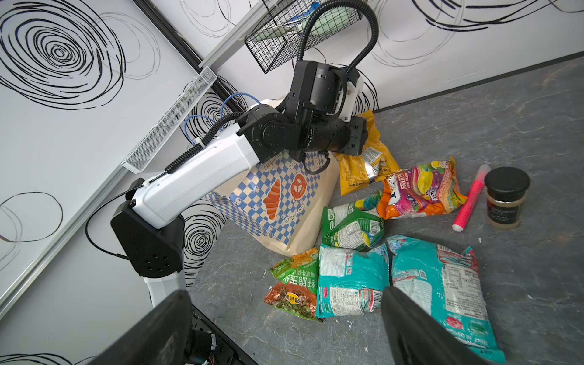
Q1. To get rid of the teal plastic packet at column 435, row 274 with a single half-width crop, which side should I cut away, left or right?
A1. Right

Q2. Which way should the gripper drift, right or left, to steer clear of the teal plastic packet at column 435, row 274?
A2. Left

